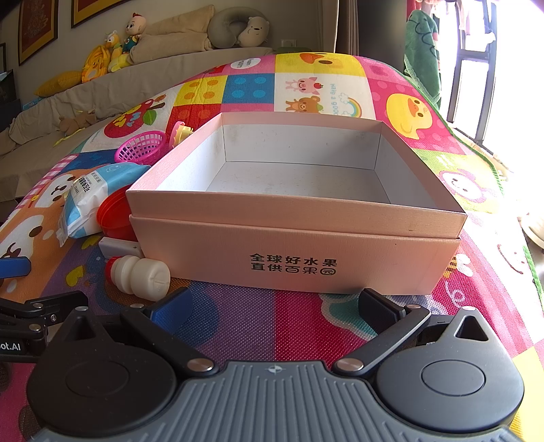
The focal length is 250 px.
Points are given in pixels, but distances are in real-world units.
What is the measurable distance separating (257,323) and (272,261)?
0.135ft

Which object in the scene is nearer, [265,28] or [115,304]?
[115,304]

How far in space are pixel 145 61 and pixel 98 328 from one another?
145.0 centimetres

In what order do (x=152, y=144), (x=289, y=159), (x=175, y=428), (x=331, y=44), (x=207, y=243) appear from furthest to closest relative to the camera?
(x=331, y=44)
(x=152, y=144)
(x=289, y=159)
(x=207, y=243)
(x=175, y=428)

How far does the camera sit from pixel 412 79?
108.7 cm

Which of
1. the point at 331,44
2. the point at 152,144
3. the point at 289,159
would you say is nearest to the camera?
the point at 289,159

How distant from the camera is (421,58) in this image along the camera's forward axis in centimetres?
98.7

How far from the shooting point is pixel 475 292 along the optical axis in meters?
0.15

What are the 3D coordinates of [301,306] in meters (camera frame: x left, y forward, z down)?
(-0.016, 0.151, 0.047)

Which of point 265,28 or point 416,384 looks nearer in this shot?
point 416,384

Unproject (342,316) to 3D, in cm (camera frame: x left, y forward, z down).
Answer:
(-4.1, 14.4, 5.3)

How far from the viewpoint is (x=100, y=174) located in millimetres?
205

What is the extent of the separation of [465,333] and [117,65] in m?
1.67

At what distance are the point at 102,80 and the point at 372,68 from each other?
144.8cm

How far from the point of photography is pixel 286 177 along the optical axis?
0.861 feet

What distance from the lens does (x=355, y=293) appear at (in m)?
0.14

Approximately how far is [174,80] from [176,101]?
83.0 centimetres

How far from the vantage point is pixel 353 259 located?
12.4cm

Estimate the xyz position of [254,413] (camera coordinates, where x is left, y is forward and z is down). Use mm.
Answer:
(4, 41, 37)

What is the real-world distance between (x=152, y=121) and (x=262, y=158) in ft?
0.90

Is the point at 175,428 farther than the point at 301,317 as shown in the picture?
No

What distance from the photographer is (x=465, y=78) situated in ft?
6.32

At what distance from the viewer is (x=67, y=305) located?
0.12 metres
